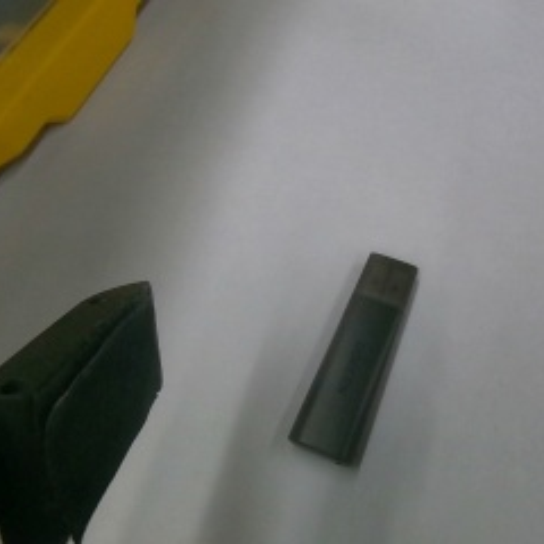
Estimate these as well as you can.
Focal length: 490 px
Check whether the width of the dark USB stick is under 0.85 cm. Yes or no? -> no
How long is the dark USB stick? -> roughly 6.2 cm
